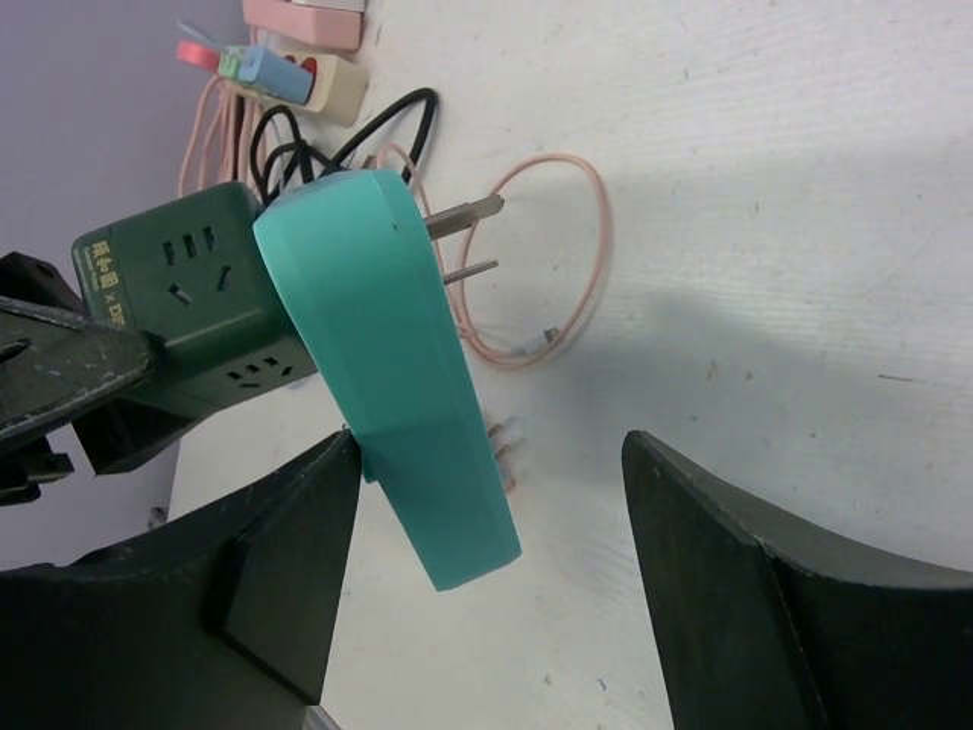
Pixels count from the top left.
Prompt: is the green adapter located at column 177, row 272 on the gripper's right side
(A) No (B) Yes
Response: A

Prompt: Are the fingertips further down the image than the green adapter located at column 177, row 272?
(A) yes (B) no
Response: A

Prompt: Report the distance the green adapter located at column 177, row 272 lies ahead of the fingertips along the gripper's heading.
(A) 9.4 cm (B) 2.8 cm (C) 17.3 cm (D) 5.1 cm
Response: D

